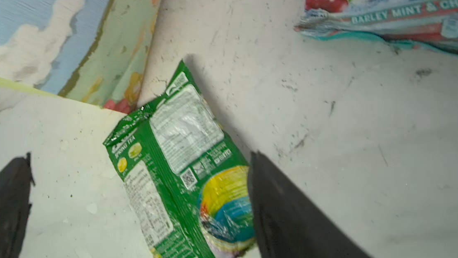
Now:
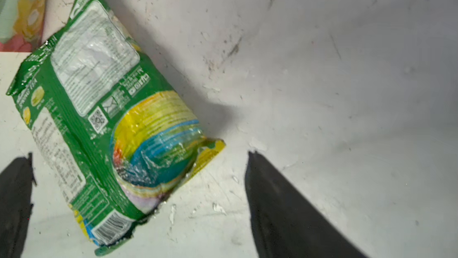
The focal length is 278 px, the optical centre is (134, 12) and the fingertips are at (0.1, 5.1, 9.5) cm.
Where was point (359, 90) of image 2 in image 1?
[403, 194]
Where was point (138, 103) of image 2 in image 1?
[222, 171]
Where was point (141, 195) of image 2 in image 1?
[221, 248]
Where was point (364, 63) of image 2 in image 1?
[406, 174]
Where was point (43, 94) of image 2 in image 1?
[141, 150]
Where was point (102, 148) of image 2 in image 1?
[191, 202]
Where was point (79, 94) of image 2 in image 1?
[173, 155]
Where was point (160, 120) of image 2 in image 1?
[240, 188]
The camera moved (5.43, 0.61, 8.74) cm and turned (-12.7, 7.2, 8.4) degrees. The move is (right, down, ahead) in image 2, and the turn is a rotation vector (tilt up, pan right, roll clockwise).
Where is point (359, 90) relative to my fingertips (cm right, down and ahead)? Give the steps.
In image 1: (403, 194)
Lens distortion: small
With the camera's turn undone = (403, 194) rotated by (12.7, -7.2, -8.4) degrees = (338, 73)
Disparity in x = 338 - 359 = -21 px
Pixels from centre = 338 - 134 = 204 px
Depth = (focal length * move right - pixels from centre * move ahead) / disparity = (278 * 5.43 - 204 * 8.74) / (-21) = (1509.54 - 1782.96) / (-21) = -273.42 / (-21) = 13.0 cm
Right of the camera: about 10.6 cm
Down from the camera: about 3.4 cm
From the fingertips = (right, down, depth) - fingertips = (10.6, 3.4, 13.0) - (0.1, 5.1, 9.5) = (10.5, -1.7, 3.5) cm
Would the fingertips close on that exact spot? no
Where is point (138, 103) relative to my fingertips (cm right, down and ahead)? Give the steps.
In image 1: (222, 171)
Lens distortion: small
With the camera's turn undone = (222, 171) rotated by (12.7, -7.2, -8.4) degrees = (194, 84)
Disparity in x = 194 - 138 = 56 px
Pixels from centre = 194 - 134 = 60 px
Depth = (focal length * move right - pixels from centre * move ahead) / disparity = (278 * 5.43 - 60 * 8.74) / 56 = (1509.54 - 524.4) / 56 = 985.14 / 56 = 17.6 cm
Right of the camera: about 0.3 cm
Down from the camera: about 5.4 cm
From the fingertips = (right, down, depth) - fingertips = (0.3, 5.4, 17.6) - (0.1, 5.1, 9.5) = (0.2, 0.3, 8.1) cm
Would the fingertips close on that exact spot? no
